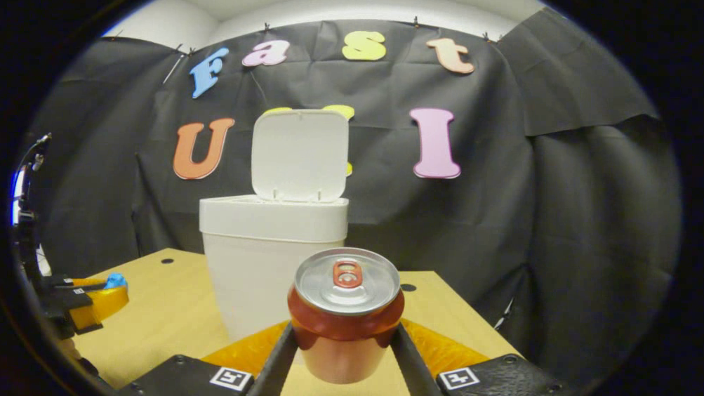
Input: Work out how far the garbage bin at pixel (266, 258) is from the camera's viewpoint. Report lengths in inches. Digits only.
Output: 9.5
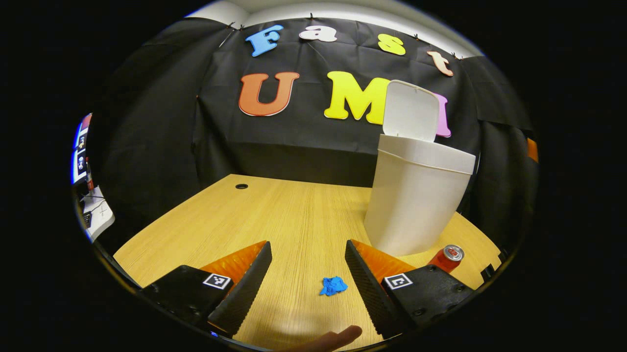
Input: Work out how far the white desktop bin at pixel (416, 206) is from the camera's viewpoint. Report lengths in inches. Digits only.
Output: 8.6
